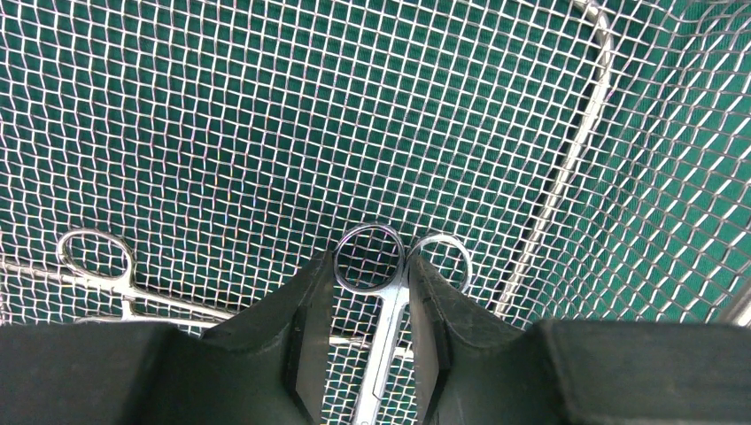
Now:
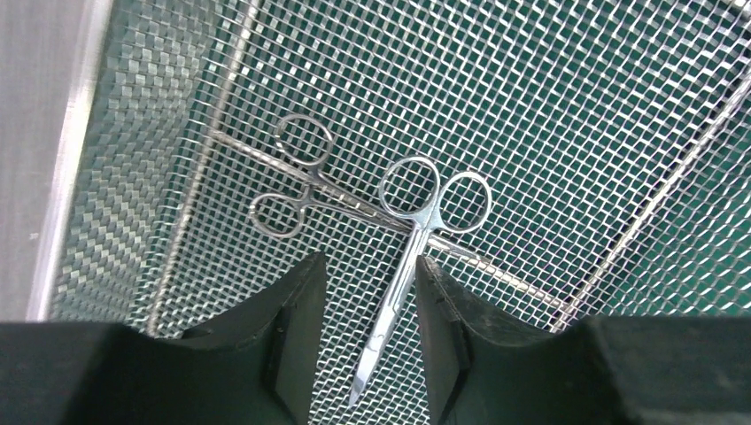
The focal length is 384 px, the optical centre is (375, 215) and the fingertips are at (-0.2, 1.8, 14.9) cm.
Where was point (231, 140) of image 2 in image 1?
[16, 268]
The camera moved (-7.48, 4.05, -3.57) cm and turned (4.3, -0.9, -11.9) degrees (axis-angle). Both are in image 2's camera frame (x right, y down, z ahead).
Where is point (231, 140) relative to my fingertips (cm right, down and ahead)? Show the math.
Same point in image 1: (16, 268)
Lens distortion: small
Corrected for the turn = (16, 268) rotated by (-4.3, 0.9, 11.9) degrees = (19, 222)
Parallax in x = 19 - 231 = -212 px
Pixels from centre = 19 - 375 = -356 px
Depth = (focal length * move right - pixels from centre * move ahead) / parallax = (384 * (-7.48) - (-356) * (-3.57)) / (-212) = (-2872.32 - 1270.92) / (-212) = -4143.24 / (-212) = 19.5 cm
Right of the camera = (x - centre x) * depth / focal length = (231 - 375) * 19.5 / 384 = -7.3 cm
Down from the camera = (y - centre y) * depth / focal length = (140 - 215) * 19.5 / 384 = -3.8 cm
From the fingertips = (right, down, depth) - fingertips = (-7.3, -3.8, 19.5) - (-0.2, 1.8, 14.9) = (-7.1, -5.6, 4.6) cm
Between the fingers? no
